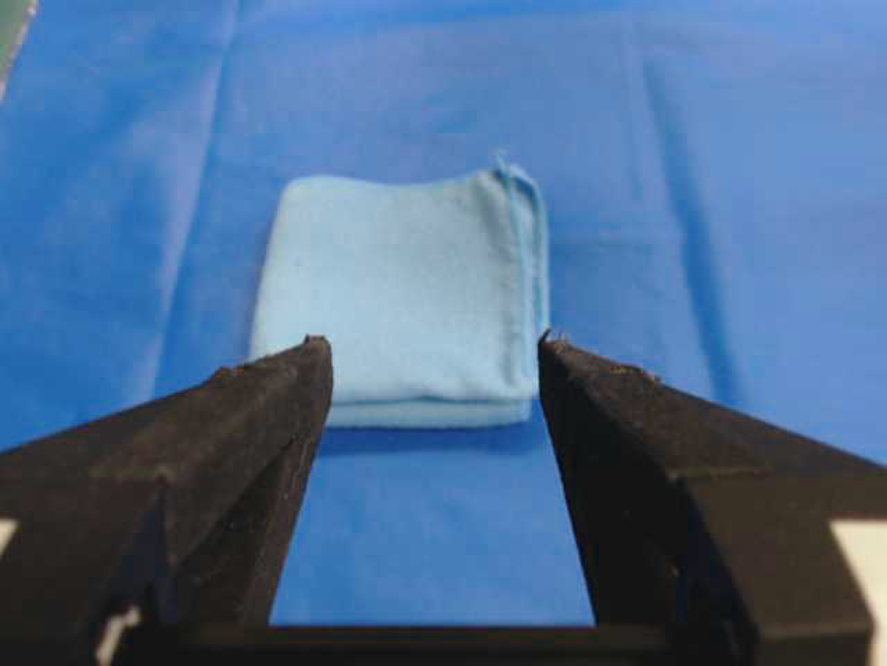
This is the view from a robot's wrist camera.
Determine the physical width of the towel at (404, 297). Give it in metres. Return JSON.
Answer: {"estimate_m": 0.152}
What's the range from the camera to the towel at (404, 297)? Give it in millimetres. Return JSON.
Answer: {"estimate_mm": 455}
